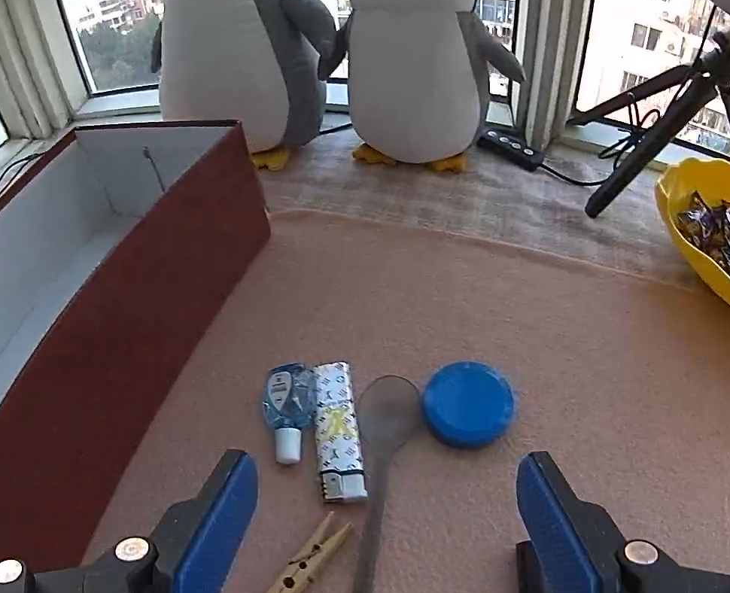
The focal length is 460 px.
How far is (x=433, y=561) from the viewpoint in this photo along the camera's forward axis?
0.646 ft

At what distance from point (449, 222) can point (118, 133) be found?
279 mm

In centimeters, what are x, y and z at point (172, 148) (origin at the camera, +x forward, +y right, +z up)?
(32.0, -14.6, 11.4)

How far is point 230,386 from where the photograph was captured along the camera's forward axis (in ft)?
0.89

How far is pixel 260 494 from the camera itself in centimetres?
22.6

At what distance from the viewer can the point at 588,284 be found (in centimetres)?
30.6

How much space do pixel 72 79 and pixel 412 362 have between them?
69.4 cm

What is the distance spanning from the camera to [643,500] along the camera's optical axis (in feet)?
0.66

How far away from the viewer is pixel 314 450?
24.1cm

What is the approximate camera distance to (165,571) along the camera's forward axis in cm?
6.4

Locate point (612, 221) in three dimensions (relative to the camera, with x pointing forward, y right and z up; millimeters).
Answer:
(355, 210, 68)

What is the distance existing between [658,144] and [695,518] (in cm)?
28.2

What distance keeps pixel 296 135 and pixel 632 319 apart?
332mm

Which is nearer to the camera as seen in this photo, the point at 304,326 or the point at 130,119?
the point at 304,326

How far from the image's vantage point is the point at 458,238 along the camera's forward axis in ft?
1.12

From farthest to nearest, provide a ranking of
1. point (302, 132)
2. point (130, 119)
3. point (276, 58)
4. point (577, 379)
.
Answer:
point (130, 119) > point (302, 132) > point (276, 58) > point (577, 379)

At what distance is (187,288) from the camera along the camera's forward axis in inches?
10.71

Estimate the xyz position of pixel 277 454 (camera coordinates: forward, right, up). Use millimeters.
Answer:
(233, -47, -83)

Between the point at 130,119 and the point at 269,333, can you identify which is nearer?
the point at 269,333

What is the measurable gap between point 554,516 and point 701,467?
211 millimetres

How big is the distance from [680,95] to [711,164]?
0.08m

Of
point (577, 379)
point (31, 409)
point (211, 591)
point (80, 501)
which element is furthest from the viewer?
point (577, 379)
